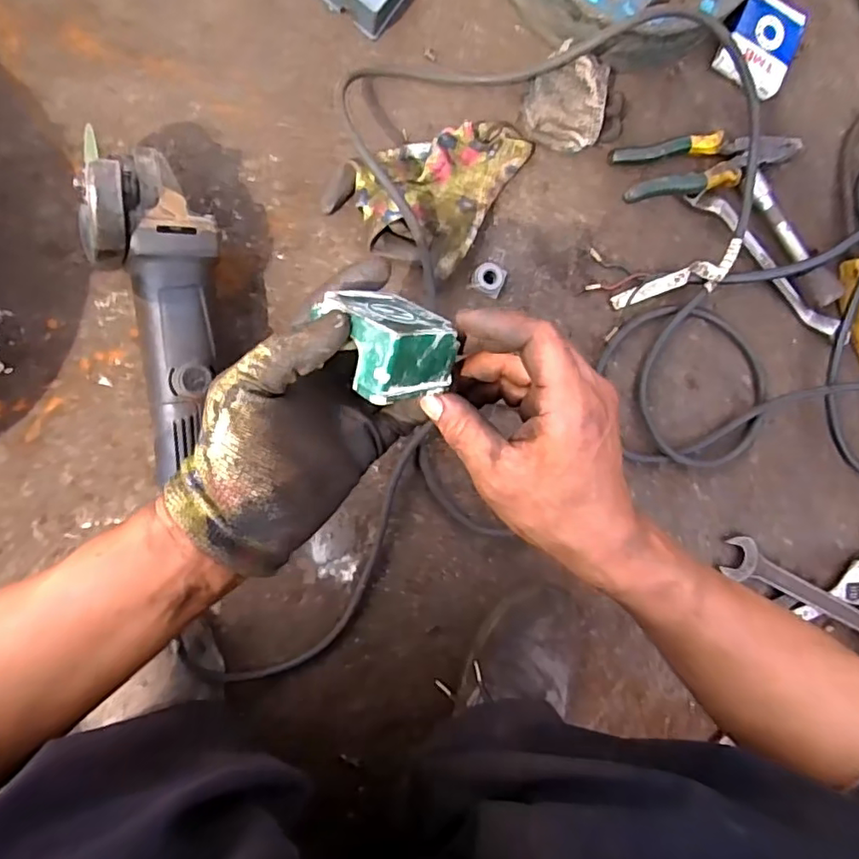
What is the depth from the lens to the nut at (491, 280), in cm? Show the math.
Opposite edges: (474, 270), (504, 286)
Physical span across the line of sight: about 3.1 cm
Span in the image = sqrt((504 - 474)^2 + (286 - 270)^2) = 34 px
Focal length: about 580 px
Distance from the camera = focal length * physical span / span in the image = 580 * 3.1 / 34 = 52.9 cm
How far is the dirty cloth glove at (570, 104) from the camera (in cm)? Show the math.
Opposite edges: (577, 58), (577, 152)
Physical span across the line of sight: about 8.2 cm
Span in the image = 152 - 58 = 94 px
Distance from the camera = focal length * physical span / span in the image = 580 * 8.2 / 94 = 50.6 cm
